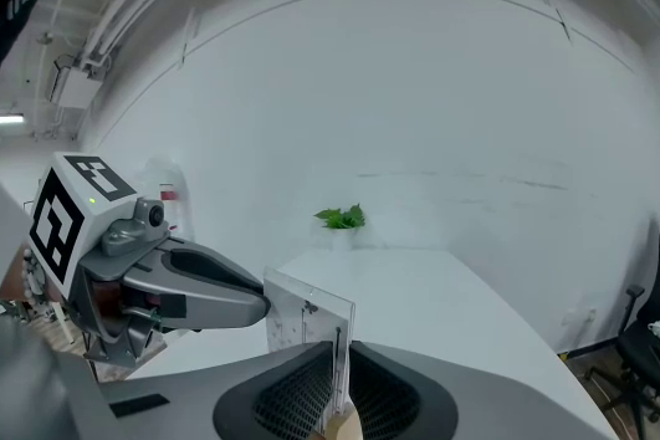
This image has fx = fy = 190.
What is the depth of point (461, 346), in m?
0.26
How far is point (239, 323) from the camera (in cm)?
12.7
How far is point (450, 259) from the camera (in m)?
0.62
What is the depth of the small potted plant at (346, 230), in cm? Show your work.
True size ≈ 15.3 cm
Edges: (336, 209), (353, 244)
Size in the image = √((353 - 336)² + (244 - 209)²) = 39 px
Depth = focal length · true size / size in the image = 190 · 15.3 / 39 = 74.5 cm
